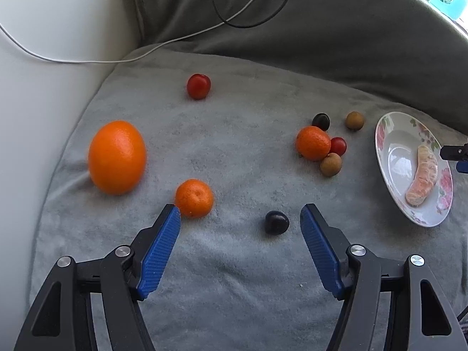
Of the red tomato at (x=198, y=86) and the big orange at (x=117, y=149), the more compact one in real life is the red tomato.
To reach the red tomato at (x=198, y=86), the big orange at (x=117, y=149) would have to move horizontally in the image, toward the right.
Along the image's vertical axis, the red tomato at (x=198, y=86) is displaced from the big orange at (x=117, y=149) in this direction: up.
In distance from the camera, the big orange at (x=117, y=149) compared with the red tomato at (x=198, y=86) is closer.
